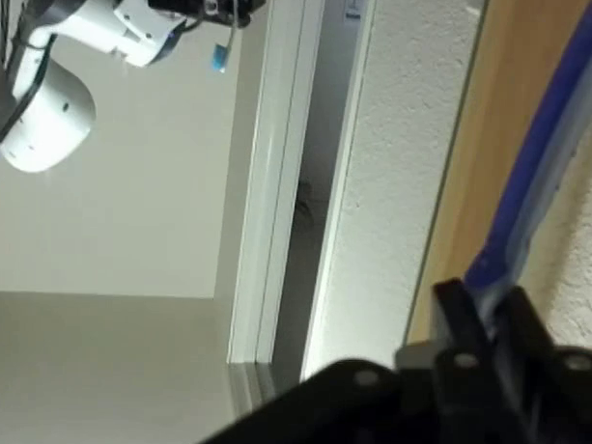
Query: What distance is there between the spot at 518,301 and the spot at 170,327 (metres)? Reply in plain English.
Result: distance from the spot at 518,301 to the spot at 170,327 is roughly 2.713 m
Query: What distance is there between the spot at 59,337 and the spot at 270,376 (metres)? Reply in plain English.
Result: distance from the spot at 59,337 to the spot at 270,376 is roughly 0.866 m
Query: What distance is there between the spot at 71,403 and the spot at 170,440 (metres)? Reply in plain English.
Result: distance from the spot at 71,403 to the spot at 170,440 is roughly 0.373 m
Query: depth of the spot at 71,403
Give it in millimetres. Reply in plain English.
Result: In this image, the depth of the spot at 71,403 is roughly 2341 mm.
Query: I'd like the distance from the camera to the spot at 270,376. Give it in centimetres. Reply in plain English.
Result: The range from the camera to the spot at 270,376 is 232.4 cm.
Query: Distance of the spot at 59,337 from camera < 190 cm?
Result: No.
